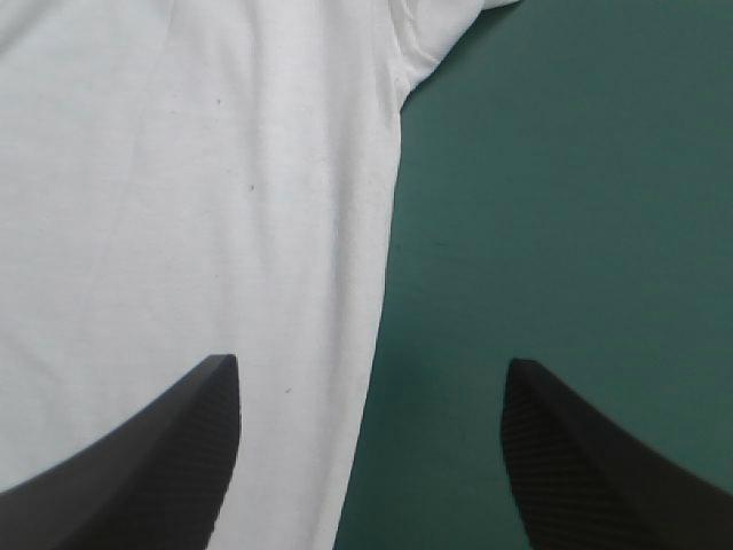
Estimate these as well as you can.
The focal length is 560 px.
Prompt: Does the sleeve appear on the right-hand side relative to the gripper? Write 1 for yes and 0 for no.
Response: 1

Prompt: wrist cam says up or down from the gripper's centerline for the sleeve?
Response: In the picture, up.

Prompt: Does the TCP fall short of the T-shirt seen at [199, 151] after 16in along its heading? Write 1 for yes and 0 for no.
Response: 0

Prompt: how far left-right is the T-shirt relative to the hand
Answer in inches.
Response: That's 3.6in to the left.

